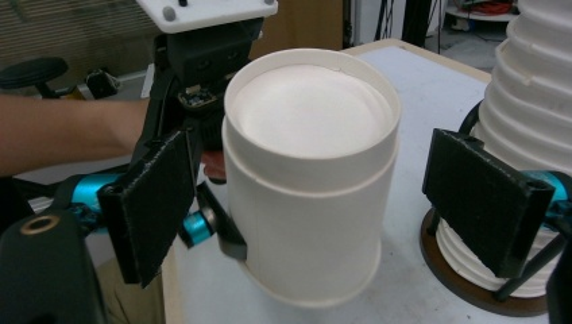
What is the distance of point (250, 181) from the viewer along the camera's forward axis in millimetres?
105

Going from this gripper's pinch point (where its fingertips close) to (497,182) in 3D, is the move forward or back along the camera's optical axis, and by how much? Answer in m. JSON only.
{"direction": "back", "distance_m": 0.043}

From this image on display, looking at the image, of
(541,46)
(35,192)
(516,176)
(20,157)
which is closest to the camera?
(516,176)

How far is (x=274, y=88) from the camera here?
0.398 feet

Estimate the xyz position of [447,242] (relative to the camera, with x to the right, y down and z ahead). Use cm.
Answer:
(12.7, 6.3, 22.9)

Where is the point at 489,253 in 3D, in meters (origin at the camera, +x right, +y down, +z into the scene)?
(0.052, 0.023, 0.074)

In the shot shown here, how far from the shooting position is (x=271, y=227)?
113mm

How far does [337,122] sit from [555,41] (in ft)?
0.34

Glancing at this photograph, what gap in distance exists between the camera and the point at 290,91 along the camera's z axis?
120 mm

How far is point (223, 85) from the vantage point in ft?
0.61

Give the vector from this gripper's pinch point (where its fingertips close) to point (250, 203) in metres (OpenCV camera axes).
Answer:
(-0.022, 0.009, 0.000)

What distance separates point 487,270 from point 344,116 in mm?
178

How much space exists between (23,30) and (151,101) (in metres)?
2.36

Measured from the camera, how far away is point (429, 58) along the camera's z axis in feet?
1.88

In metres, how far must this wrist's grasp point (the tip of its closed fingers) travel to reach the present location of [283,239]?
0.03

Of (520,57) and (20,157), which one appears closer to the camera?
(520,57)

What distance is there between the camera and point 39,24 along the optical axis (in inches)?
71.24

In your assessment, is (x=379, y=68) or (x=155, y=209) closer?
(x=155, y=209)

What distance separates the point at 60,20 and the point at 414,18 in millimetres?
2116

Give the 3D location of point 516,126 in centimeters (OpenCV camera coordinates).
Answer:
(11.7, -1.8, 14.8)

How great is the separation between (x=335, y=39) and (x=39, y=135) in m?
2.12

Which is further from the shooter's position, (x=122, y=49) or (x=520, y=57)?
(x=122, y=49)

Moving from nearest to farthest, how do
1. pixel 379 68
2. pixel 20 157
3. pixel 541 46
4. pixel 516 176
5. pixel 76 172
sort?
pixel 516 176 → pixel 541 46 → pixel 20 157 → pixel 379 68 → pixel 76 172

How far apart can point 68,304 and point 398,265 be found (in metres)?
0.25

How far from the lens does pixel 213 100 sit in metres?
0.18

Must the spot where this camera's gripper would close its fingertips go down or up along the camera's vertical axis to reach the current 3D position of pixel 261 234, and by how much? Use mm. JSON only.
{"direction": "down", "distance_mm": 23}

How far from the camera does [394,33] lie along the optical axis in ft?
5.25
